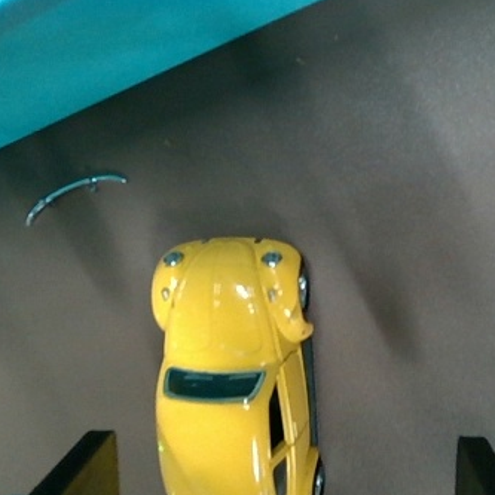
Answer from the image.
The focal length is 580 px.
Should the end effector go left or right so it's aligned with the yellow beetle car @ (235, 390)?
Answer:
left
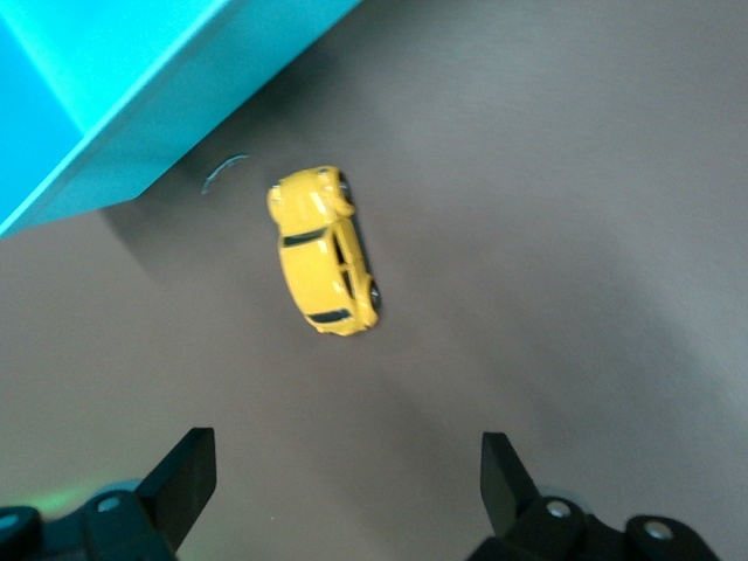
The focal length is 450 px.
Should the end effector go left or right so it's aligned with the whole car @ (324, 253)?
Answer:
left
